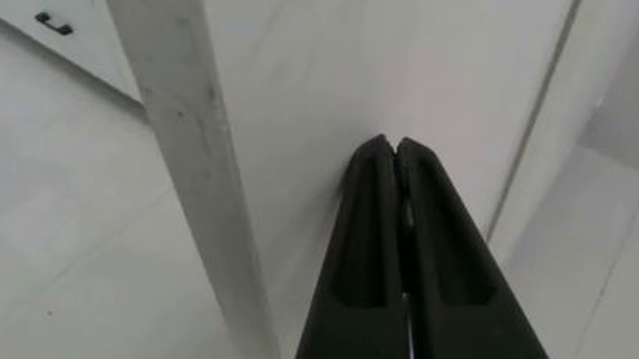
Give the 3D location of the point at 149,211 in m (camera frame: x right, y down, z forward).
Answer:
(-0.320, 0.062, 0.992)

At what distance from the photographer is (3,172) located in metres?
1.09

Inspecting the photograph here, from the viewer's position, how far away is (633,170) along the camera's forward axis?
36.84 inches

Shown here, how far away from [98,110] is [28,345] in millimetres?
548

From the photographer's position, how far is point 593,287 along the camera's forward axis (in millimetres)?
793

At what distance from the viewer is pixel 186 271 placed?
89.8 cm

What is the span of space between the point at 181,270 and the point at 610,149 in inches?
33.57

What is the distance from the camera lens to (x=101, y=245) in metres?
0.96

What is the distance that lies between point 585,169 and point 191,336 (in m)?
0.78

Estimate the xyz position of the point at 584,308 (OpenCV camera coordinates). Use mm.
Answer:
(419, 206, 769)

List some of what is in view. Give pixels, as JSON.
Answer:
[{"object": "door", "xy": [379, 28]}]

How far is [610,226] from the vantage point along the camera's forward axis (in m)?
0.87

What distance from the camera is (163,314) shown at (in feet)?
2.80

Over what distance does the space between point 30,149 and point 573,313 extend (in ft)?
3.65

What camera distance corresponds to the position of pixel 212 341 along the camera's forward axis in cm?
81.1
